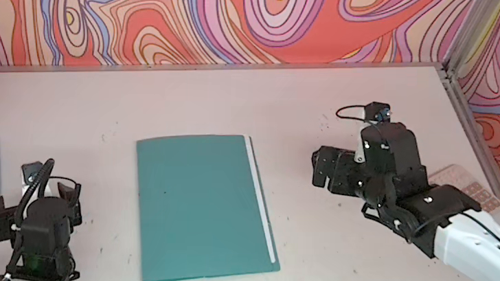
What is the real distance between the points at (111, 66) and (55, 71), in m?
0.146
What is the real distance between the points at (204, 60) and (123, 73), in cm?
20.8
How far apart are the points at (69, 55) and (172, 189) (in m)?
0.465
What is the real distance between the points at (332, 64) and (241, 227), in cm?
54.8
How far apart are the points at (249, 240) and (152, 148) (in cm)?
29.2
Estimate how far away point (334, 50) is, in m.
1.260
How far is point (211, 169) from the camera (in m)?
1.041
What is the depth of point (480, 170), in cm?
105.4
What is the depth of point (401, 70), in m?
1.296
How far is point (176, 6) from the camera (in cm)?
115.3
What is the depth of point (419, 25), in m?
1.211
